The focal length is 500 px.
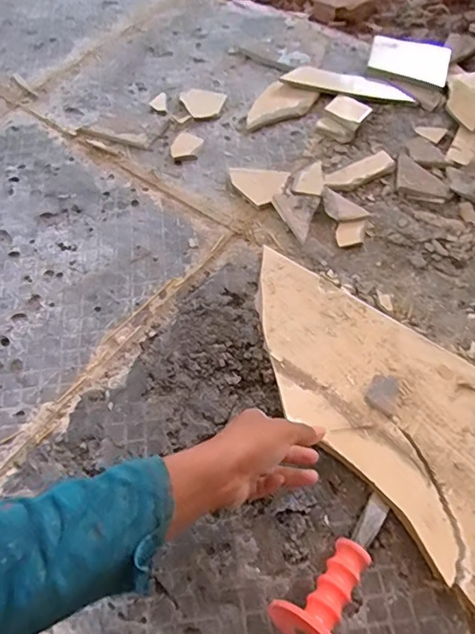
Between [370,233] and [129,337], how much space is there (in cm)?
35.9

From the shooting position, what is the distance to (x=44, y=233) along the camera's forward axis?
74.7cm

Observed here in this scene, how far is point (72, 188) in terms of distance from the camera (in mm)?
786

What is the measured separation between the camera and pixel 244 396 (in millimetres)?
586

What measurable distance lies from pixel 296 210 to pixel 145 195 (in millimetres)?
236

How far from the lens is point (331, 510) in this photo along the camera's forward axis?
51.3cm

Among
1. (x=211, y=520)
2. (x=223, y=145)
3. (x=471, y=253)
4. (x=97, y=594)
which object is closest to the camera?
(x=97, y=594)

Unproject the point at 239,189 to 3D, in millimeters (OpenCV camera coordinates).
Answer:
(3, -192, 751)

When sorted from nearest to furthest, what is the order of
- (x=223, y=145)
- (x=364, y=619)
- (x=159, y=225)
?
(x=364, y=619)
(x=159, y=225)
(x=223, y=145)

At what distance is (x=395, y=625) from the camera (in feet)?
1.504

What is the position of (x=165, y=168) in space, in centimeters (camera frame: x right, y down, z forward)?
(-11.4, -23.7, 79.3)

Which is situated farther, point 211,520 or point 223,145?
point 223,145

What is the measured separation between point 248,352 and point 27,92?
0.696m

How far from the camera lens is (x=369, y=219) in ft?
2.300

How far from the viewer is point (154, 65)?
3.076ft

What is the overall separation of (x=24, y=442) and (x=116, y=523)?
28.3 cm

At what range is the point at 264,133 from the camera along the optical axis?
0.818 m

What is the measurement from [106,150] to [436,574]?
751 millimetres

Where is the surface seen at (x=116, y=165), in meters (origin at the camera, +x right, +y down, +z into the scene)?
(-0.196, -0.246, 0.808)

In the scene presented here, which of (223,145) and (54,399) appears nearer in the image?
(54,399)

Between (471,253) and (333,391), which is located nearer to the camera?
(333,391)

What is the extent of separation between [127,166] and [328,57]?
0.429 m

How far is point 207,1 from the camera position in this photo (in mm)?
1044
